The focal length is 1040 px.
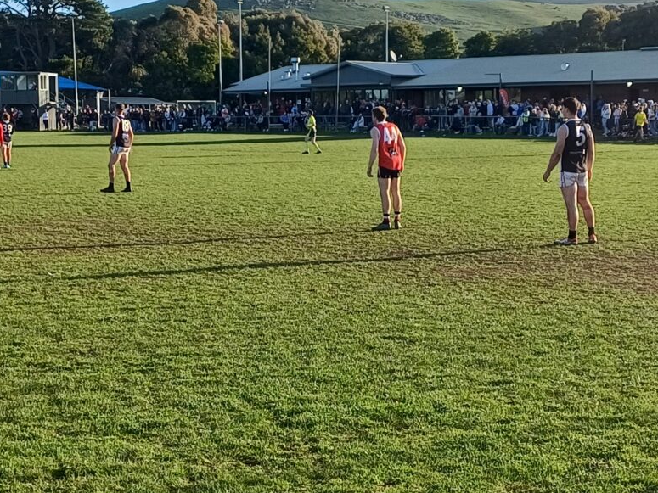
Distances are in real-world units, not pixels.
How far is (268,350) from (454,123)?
145 feet

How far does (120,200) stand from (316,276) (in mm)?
8812

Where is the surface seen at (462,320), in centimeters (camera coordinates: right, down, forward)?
(109, 60, 846)

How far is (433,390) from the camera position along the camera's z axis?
6334mm

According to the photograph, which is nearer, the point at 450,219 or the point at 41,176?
the point at 450,219

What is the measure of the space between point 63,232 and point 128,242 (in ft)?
4.82

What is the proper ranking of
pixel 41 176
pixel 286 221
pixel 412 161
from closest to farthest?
pixel 286 221 < pixel 41 176 < pixel 412 161

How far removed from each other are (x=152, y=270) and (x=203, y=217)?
474 centimetres

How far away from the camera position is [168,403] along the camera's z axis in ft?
20.4

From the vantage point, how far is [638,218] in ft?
49.3

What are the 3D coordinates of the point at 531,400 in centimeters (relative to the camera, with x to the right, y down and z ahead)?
(118, 91, 606)

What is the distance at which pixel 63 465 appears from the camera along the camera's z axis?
519 cm

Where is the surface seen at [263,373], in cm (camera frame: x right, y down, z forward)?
(-42, 83, 682)

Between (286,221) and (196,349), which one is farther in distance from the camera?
(286,221)

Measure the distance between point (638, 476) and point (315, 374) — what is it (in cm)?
251

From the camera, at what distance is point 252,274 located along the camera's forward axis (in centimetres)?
1090

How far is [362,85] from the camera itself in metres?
63.7

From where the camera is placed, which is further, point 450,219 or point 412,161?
point 412,161

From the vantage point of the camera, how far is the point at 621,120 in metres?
43.0

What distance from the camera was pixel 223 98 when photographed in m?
79.0

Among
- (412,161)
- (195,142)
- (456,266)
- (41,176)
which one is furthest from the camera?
(195,142)

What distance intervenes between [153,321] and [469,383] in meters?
3.13

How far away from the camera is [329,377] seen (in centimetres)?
670
